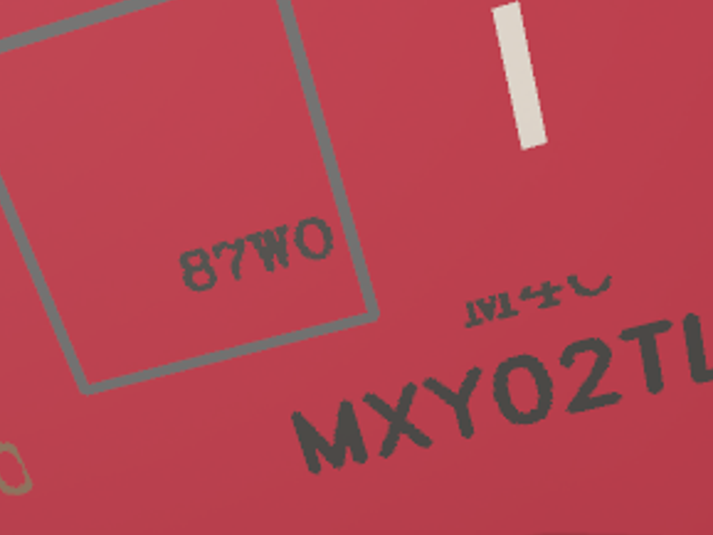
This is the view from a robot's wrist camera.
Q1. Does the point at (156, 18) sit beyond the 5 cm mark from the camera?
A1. yep

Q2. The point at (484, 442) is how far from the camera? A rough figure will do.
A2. 14 cm

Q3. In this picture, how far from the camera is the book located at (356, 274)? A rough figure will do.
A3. 13 cm

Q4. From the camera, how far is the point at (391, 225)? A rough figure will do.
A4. 13 cm

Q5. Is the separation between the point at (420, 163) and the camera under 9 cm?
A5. nope

